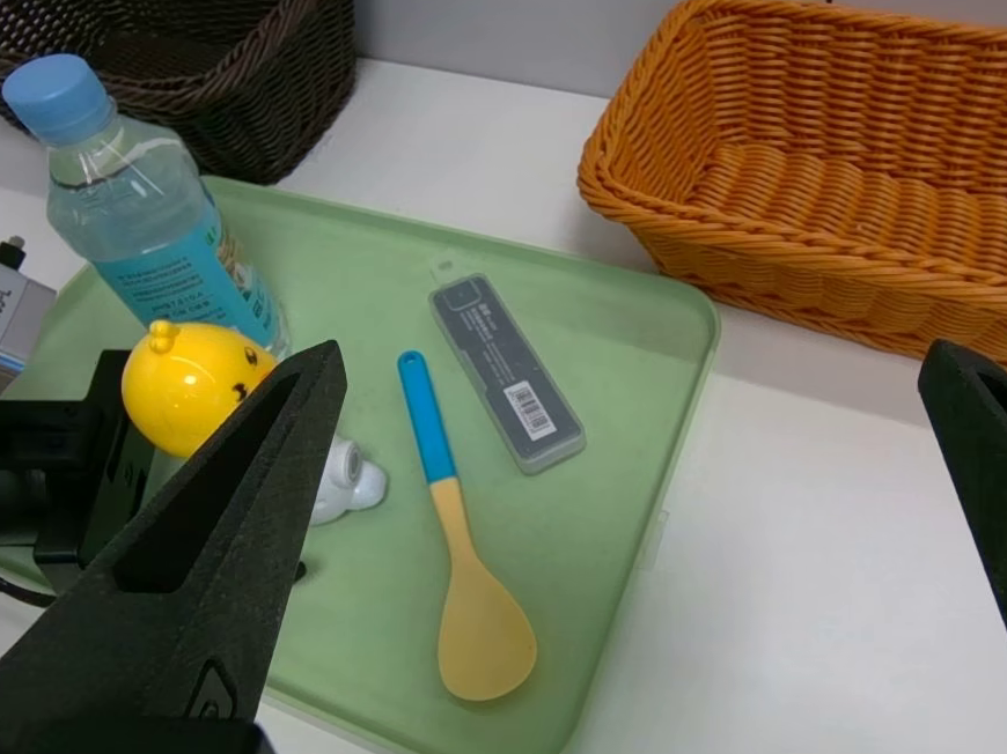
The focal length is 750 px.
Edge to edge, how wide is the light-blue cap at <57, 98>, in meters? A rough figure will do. 0.03 m
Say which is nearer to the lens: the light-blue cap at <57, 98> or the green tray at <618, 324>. the light-blue cap
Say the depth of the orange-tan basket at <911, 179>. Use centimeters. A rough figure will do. 45 cm
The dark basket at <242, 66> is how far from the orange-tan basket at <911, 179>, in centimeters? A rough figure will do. 39 cm
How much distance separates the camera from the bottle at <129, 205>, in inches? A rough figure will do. 12 in
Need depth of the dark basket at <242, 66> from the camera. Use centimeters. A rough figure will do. 41 cm
